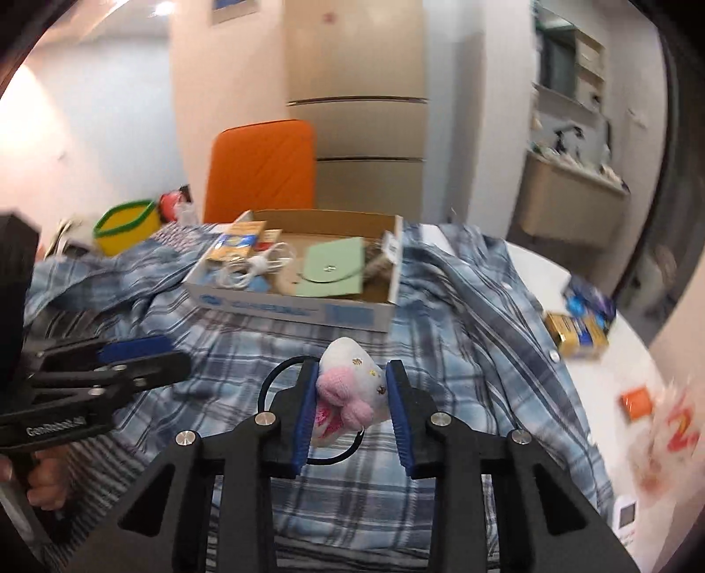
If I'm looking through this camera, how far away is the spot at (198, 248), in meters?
Somewhere near 0.398 m.
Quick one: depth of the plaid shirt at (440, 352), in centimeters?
Around 23.3 cm.
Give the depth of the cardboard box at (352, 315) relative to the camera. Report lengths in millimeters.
255 mm.
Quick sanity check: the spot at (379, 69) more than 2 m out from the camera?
no
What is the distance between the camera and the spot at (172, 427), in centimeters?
Roughly 17.3 cm.
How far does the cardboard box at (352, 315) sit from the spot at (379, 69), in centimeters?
Roughly 93.8 cm in a straight line.
